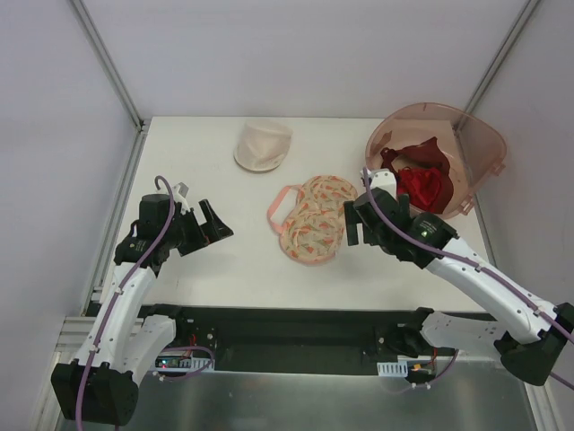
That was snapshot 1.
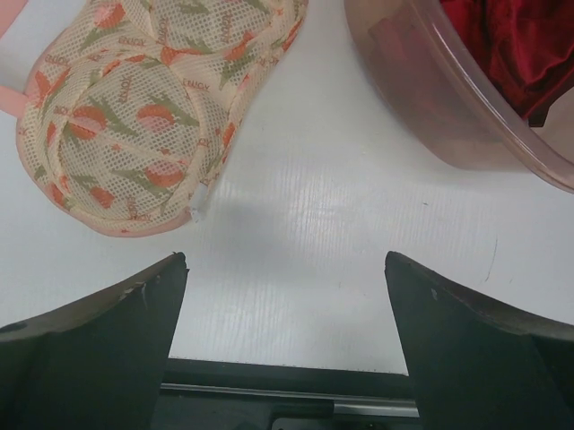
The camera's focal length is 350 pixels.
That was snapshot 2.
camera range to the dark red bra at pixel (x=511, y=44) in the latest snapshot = 0.290 meters
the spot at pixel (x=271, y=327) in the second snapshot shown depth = 0.350 meters
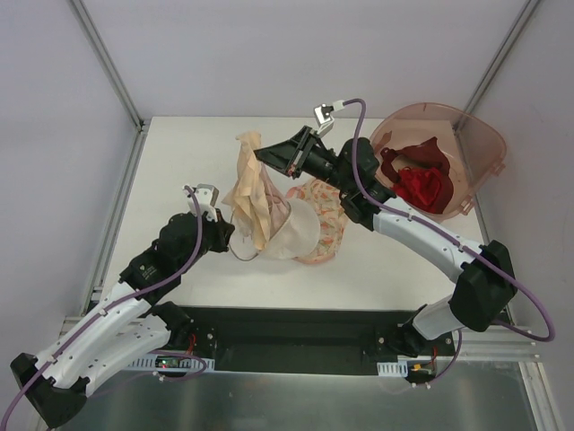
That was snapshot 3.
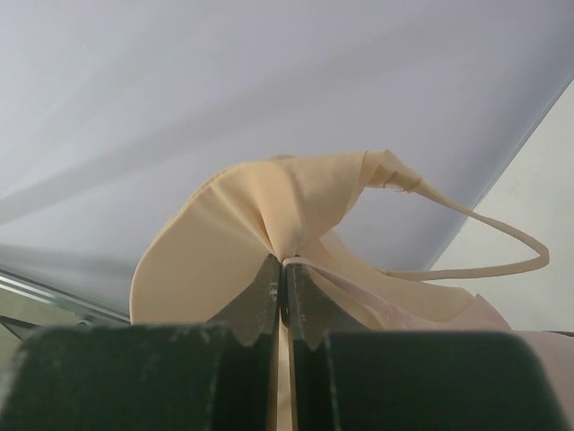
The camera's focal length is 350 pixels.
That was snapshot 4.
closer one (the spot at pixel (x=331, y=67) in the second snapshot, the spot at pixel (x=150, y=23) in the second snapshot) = the spot at pixel (x=150, y=23) in the second snapshot
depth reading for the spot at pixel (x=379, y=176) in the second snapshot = 0.351 meters
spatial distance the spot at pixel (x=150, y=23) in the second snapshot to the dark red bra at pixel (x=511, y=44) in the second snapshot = 0.300 meters
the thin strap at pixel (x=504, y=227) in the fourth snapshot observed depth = 0.546 meters
